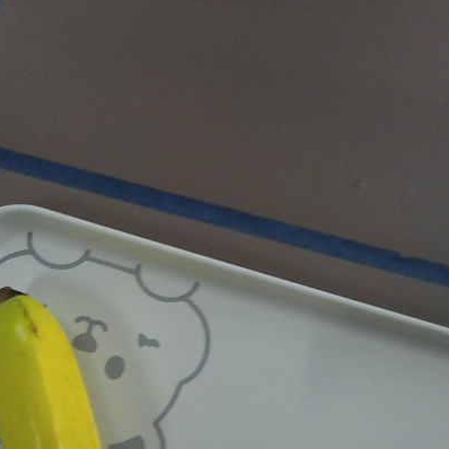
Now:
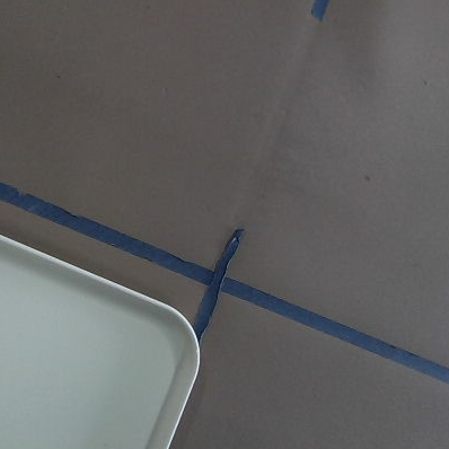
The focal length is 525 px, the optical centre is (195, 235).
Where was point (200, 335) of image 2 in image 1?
out of view
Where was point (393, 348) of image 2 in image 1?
out of view
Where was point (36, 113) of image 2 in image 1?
out of view
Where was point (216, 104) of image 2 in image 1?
out of view
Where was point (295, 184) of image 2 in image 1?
out of view
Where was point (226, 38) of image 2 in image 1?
out of view
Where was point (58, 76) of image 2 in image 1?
out of view
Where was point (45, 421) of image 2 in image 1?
out of view
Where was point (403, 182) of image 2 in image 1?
out of view
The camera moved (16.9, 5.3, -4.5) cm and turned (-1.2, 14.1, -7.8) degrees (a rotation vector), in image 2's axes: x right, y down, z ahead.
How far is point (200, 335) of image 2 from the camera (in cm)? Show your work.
In image 1: out of view, so can't triangulate
Depth by eye ≈ 33.9 cm
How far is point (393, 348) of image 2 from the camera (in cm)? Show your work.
In image 1: out of view, so can't triangulate
Depth by eye ≈ 37.2 cm
